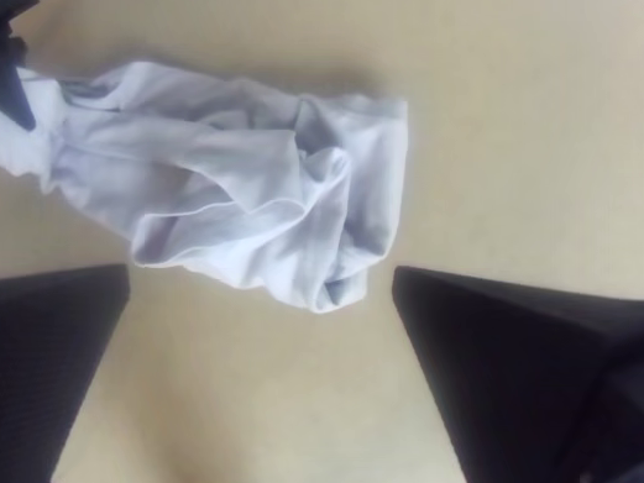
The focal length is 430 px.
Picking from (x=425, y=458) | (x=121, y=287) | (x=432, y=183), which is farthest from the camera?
(x=432, y=183)

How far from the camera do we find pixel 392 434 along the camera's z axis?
285 mm

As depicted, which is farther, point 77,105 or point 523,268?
point 77,105

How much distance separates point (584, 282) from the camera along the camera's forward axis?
0.264m

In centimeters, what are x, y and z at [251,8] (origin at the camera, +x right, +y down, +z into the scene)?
(-7.2, -25.2, 40.6)

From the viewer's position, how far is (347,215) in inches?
11.63

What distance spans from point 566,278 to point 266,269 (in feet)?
0.709

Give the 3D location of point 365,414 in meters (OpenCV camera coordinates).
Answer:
(0.034, 0.128, 0.293)

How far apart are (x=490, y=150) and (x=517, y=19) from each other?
133 mm

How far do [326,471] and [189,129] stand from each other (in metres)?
0.292

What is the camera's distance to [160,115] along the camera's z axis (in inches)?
14.88

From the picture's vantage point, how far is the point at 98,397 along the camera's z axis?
360mm

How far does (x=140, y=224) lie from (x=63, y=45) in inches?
18.03

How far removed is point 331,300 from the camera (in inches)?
11.45

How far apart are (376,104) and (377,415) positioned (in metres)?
0.227

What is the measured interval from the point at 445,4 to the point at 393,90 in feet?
0.349

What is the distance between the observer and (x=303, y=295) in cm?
29.2

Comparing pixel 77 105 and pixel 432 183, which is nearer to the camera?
pixel 432 183

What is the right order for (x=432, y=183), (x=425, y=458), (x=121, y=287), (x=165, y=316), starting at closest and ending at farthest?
(x=121, y=287), (x=425, y=458), (x=432, y=183), (x=165, y=316)

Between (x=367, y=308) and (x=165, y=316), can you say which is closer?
(x=367, y=308)

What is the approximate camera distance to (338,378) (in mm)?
305

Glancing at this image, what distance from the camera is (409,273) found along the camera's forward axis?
101 mm

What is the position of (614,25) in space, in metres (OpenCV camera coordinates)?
(0.277, -0.176, 0.281)
